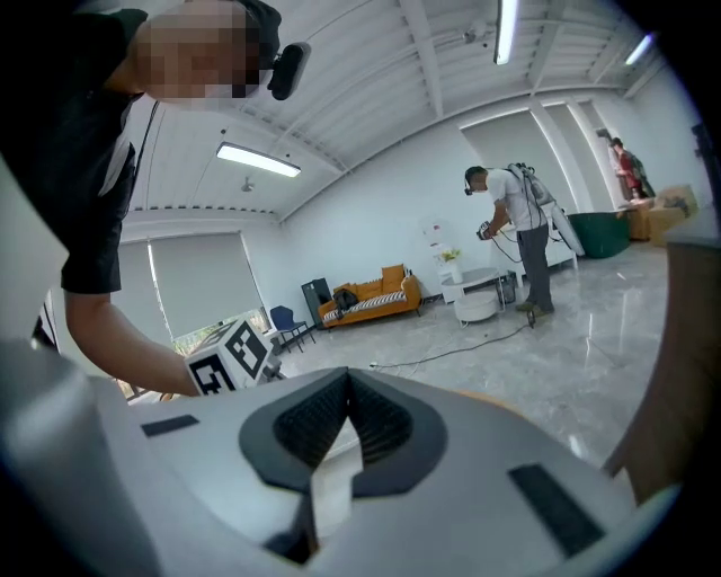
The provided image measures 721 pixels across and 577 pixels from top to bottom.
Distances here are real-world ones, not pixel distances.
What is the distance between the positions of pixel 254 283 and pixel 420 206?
3391 millimetres

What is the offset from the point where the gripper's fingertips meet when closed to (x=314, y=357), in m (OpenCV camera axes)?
(-0.551, 0.980, 2.182)

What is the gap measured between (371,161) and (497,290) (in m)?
2.82

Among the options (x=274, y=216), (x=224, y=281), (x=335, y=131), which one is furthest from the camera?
(x=274, y=216)

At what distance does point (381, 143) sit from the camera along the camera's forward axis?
90.28 inches

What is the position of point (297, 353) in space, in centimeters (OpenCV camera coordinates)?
(-94.4, 114.2, 267.8)

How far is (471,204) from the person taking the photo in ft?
6.92

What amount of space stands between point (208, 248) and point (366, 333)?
124.06 inches

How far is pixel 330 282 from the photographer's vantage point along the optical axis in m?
3.61

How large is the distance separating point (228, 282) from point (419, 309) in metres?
3.41

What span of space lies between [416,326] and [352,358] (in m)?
0.91

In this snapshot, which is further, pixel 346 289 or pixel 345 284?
pixel 345 284

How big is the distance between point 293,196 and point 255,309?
2.48 m

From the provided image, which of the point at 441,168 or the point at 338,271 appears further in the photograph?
the point at 338,271

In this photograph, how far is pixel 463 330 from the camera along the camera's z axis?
4.877ft

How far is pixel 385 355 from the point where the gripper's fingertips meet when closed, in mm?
1739

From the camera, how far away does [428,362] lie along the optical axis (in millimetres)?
1287

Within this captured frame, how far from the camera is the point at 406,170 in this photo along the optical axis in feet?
7.90

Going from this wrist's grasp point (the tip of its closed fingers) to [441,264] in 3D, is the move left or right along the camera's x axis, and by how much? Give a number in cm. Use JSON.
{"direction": "right", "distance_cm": 128.3}

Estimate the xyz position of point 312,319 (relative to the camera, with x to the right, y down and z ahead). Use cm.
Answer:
(-96.0, 78.3, 384.3)

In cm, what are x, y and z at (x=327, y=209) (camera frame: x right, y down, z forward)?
(-53.6, -156.3, 323.0)

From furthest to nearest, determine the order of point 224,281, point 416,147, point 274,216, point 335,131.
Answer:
point 274,216, point 224,281, point 416,147, point 335,131

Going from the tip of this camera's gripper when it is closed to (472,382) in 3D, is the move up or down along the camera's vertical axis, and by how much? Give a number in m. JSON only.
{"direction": "down", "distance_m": 0.568}

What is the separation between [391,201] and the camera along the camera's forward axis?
2.65m

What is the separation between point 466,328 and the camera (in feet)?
4.88

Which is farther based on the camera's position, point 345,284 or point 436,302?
point 345,284

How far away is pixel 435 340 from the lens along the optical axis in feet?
5.08
